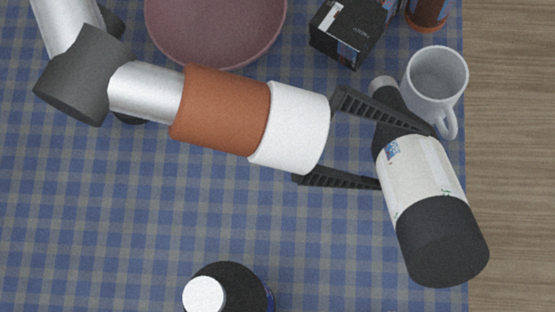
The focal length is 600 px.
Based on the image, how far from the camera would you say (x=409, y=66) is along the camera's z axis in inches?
28.24

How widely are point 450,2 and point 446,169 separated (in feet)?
1.130

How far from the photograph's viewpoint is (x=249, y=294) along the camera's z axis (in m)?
0.529

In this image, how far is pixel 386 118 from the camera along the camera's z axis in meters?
0.495

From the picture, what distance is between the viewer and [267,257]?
748 mm

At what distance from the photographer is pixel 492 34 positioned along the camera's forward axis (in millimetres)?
1623

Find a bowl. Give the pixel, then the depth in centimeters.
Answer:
(215,8), 83.9 centimeters

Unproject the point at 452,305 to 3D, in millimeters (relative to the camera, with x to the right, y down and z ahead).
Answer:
(209, 179, 721)

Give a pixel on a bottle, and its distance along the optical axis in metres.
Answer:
[425,200], 0.452 metres

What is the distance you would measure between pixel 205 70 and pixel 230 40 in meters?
0.379

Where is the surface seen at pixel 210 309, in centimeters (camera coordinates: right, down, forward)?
(-4.9, 11.2, 44.1)

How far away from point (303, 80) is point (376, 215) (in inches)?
7.99

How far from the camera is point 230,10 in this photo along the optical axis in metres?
0.837

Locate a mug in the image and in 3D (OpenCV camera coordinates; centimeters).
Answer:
(435, 82), at (20.7, -9.6, 79.4)

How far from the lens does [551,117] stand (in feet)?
5.097

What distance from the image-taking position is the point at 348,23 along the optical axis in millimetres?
756
